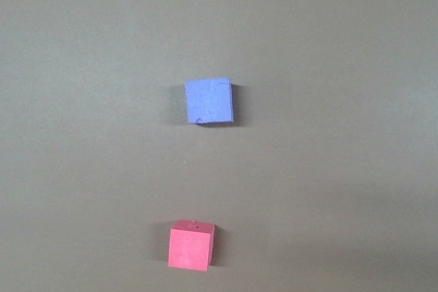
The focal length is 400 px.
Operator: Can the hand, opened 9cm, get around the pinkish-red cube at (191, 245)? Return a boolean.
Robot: true
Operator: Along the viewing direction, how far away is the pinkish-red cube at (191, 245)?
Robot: 59.6cm
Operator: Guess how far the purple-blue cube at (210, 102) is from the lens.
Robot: 56.2cm
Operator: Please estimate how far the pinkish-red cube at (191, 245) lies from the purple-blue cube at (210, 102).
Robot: 20.9cm
